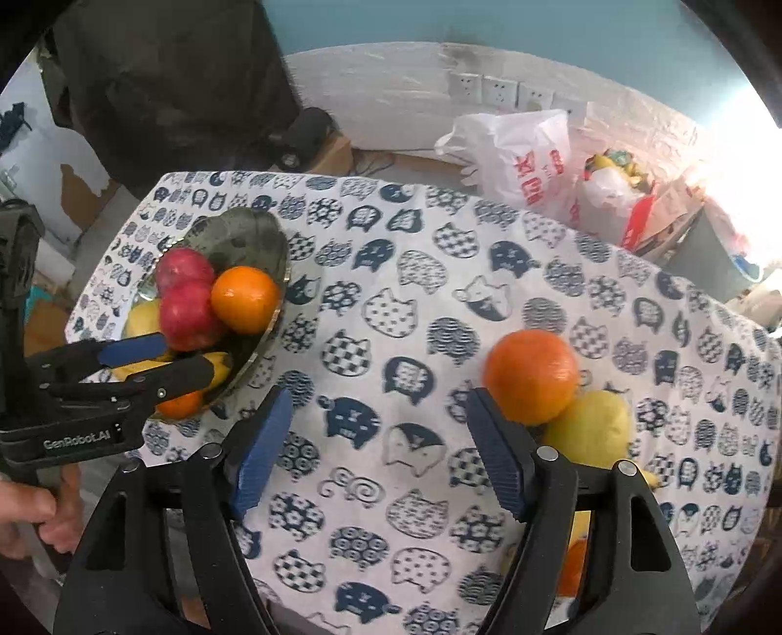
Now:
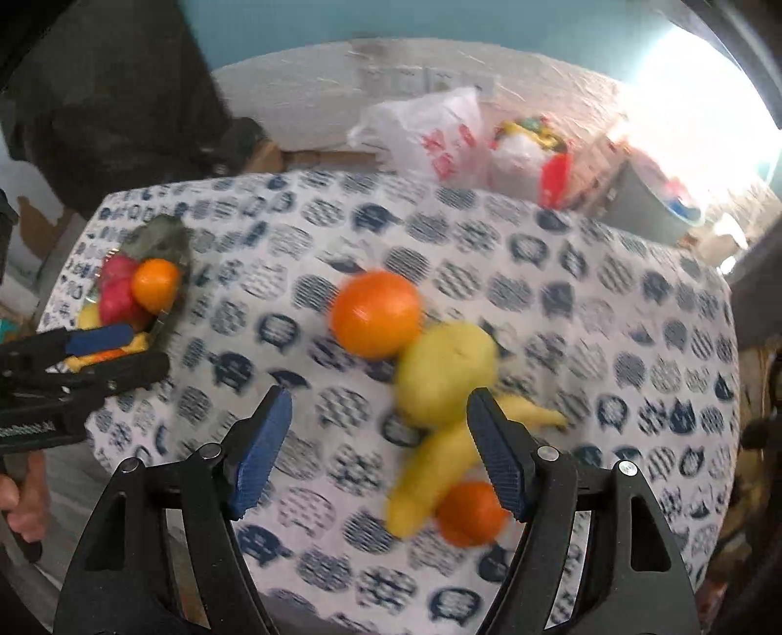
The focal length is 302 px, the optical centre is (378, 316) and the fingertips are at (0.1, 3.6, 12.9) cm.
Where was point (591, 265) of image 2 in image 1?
[693, 333]
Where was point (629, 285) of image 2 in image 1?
[717, 356]
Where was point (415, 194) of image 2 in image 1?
[552, 236]
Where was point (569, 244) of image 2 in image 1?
[679, 311]
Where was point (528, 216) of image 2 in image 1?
[649, 277]
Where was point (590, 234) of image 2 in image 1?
[695, 302]
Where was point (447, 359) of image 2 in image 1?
[605, 434]
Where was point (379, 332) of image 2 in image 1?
[543, 399]
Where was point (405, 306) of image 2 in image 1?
[569, 374]
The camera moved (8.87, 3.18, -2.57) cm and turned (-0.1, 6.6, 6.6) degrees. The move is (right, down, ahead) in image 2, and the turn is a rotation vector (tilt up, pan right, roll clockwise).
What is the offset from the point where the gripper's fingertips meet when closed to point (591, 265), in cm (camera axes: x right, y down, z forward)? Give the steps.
Match in image 1: (693, 333)
Lens distortion: too large to triangulate
Estimated depth: about 23.6 cm
Right of the camera: about 20.7 cm
Down from the camera: about -4.9 cm
From the fingertips = (right, down, depth) - fingertips = (20.7, -4.9, 23.6) - (0.1, 3.6, 12.9) = (20.6, -8.5, 10.7) cm
Between the fingers? no
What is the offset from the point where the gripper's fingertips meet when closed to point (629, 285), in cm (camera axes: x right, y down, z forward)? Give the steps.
Match in image 1: (717, 356)
Lens distortion: too large to triangulate
Estimated depth: about 21.9 cm
Right of the camera: about 24.7 cm
Down from the camera: about -3.0 cm
From the fingertips = (right, down, depth) - fingertips = (24.7, -3.0, 21.9) - (0.1, 3.6, 12.9) = (24.6, -6.6, 9.0) cm
Between the fingers? no
